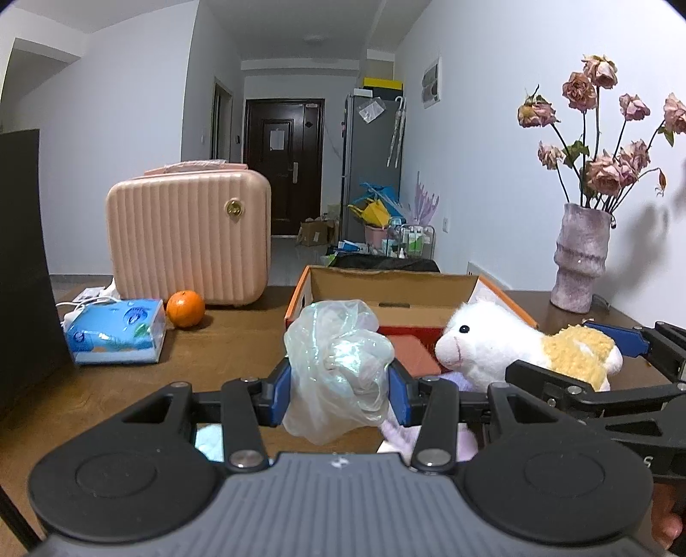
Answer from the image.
**Imagine the robot picked up the crumpled plastic bag @ <338, 377> and placed it at the open cardboard box @ <386, 287>. Would it have moved the object closer to the camera or farther from the camera?**
farther

**As the frame is displayed, does the crumpled plastic bag @ <338, 377> sit down or up from the open cardboard box @ <386, 287>?**
down

**If the gripper fingers can only open to 2.4 centimeters, is the crumpled plastic bag @ <338, 377> too wide to fit between them?**
yes

